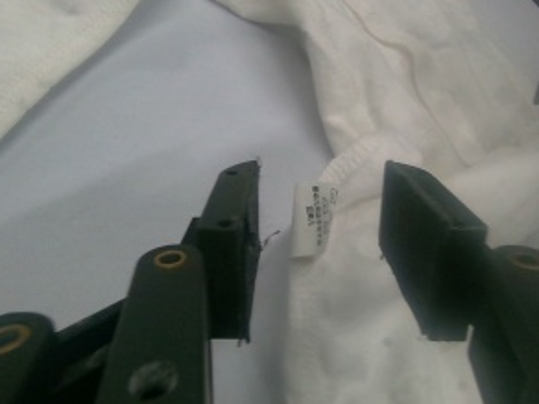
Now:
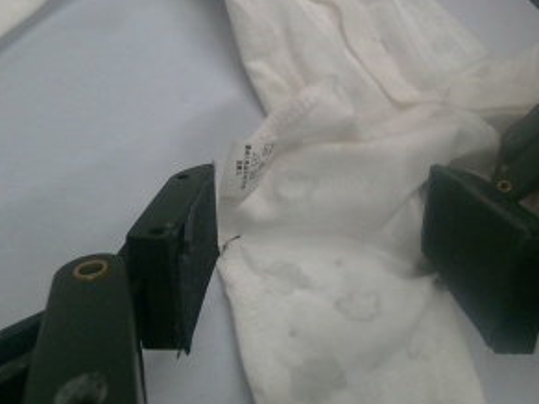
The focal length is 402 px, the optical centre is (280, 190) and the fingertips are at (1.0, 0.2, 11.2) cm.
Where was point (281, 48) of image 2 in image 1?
[361, 101]
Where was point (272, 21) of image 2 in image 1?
[356, 71]
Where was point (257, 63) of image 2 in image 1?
[336, 118]
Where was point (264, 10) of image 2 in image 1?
[349, 58]
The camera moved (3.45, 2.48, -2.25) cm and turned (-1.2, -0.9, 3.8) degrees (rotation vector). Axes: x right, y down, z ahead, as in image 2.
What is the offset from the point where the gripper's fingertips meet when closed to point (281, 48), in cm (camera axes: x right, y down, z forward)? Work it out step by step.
Match in image 1: (361, 101)
Lens distortion: small
Corrected for the turn = (361, 101) rotated by (1.2, 0.9, -3.8) degrees = (362, 86)
Disparity in x = 362 - 281 = 81 px
Pixels from centre = 362 - 280 = 82 px
Depth = (focal length * move right - pixels from centre * move ahead) / disparity = (402 * 3.45 - 82 * (-2.25)) / 81 = (1386.9 - (-184.5)) / 81 = 1571.4 / 81 = 19.4 cm
Right of the camera = (x - centre x) * depth / focal length = (281 - 280) * 19.4 / 402 = 0.0 cm
Down from the camera = (y - centre y) * depth / focal length = (48 - 190) * 19.4 / 402 = -6.9 cm
From the fingertips = (right, down, depth) - fingertips = (0.0, -6.9, 19.4) - (1.0, 0.2, 11.2) = (-1.0, -7.1, 8.2) cm
Is that point where the fingertips would close? no
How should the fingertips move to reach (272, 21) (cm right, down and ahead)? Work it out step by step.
Match in image 1: (356, 71)
Lens distortion: small
Corrected for the turn = (356, 71) rotated by (1.2, 0.9, -3.8) degrees = (355, 56)
Disparity in x = 355 - 272 = 83 px
Pixels from centre = 355 - 280 = 75 px
Depth = (focal length * move right - pixels from centre * move ahead) / disparity = (402 * 3.45 - 75 * (-2.25)) / 83 = (1386.9 - (-168.75)) / 83 = 1555.65 / 83 = 18.7 cm
Right of the camera = (x - centre x) * depth / focal length = (272 - 280) * 18.7 / 402 = -0.4 cm
Down from the camera = (y - centre y) * depth / focal length = (21 - 190) * 18.7 / 402 = -7.9 cm
From the fingertips = (right, down, depth) - fingertips = (-0.4, -7.9, 18.7) - (1.0, 0.2, 11.2) = (-1.4, -8.1, 7.5) cm
Is that point where the fingertips would close? no
